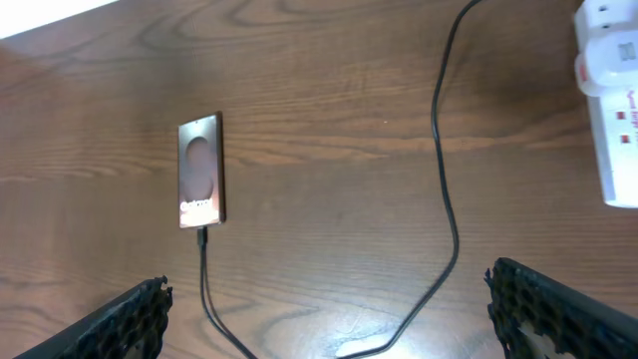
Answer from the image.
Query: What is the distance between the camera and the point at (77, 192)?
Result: 57.1 centimeters
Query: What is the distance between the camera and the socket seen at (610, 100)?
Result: 29.3 centimeters
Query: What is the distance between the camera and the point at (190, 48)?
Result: 52.9 centimeters
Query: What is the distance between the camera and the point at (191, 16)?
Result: 54.0 centimeters
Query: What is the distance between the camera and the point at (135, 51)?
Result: 57.8 centimeters
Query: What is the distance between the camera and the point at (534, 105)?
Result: 33.6 centimeters
